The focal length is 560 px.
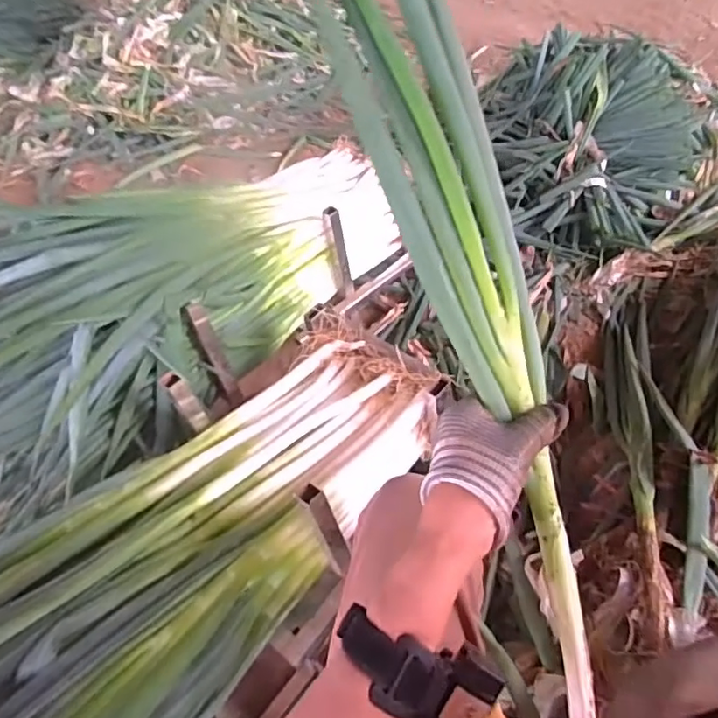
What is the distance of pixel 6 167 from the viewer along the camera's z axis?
201.7 centimetres

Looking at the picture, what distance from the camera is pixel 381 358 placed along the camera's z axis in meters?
0.899

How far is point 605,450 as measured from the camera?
3.218 ft

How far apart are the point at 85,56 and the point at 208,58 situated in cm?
44.7

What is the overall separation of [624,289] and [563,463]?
0.442 meters

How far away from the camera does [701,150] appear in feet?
3.803

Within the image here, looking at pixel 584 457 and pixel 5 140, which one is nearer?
pixel 584 457

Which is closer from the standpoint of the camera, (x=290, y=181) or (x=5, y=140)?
(x=290, y=181)

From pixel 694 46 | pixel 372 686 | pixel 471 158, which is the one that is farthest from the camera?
pixel 694 46

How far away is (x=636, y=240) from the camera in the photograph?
1223 millimetres

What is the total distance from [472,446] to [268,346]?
769 millimetres

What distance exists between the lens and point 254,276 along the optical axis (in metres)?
0.975

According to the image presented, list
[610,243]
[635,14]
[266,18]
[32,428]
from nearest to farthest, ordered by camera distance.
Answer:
[32,428]
[610,243]
[635,14]
[266,18]

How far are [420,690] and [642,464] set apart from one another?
0.672m

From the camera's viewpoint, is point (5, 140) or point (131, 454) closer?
point (131, 454)

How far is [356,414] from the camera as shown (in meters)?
0.875

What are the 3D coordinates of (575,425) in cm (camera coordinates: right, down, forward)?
(43.1, 12.4, 107.0)

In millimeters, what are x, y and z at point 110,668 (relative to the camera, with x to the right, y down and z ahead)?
(-228, 288, 612)

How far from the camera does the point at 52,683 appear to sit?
0.603m

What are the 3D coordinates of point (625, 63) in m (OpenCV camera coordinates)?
(0.667, -0.741, 1.249)

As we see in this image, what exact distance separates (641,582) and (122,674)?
0.594 meters

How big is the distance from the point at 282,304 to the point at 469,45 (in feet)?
6.659

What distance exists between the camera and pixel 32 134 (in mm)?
2065
